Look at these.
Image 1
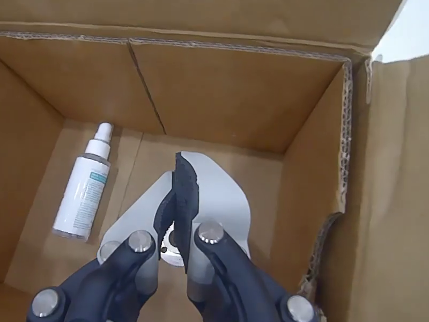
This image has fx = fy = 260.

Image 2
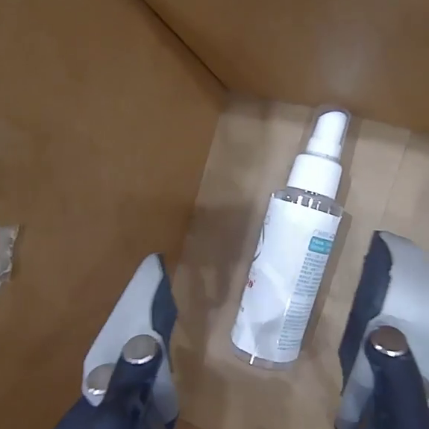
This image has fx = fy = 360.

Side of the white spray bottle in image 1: left.
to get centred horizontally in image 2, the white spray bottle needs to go left.
